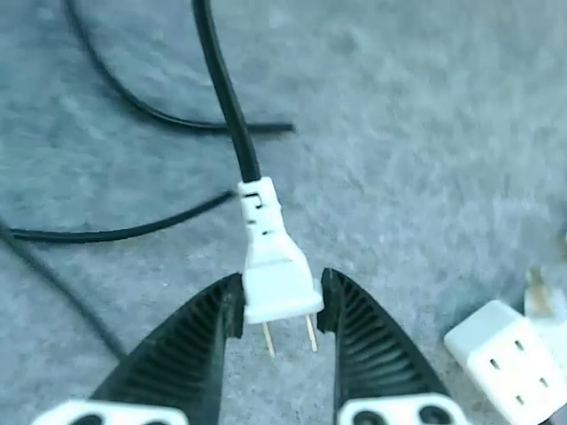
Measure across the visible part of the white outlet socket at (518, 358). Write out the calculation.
Actual size ~ 3.2 cm
Edge pixels: (480, 388), (543, 339)
Apparent size = sqrt((543 - 480)**2 + (388 - 339)**2) = 80 px
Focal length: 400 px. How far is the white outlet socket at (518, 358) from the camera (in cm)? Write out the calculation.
Distance = focal length * actual size / apparent size = 400 * 3.2 / 80 = 16.0 cm
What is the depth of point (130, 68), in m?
0.154
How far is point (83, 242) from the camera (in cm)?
15.5
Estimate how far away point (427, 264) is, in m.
0.171
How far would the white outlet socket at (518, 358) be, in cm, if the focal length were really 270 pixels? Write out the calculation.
Distance = focal length * actual size / apparent size = 270 * 3.2 / 80 = 10.8 cm
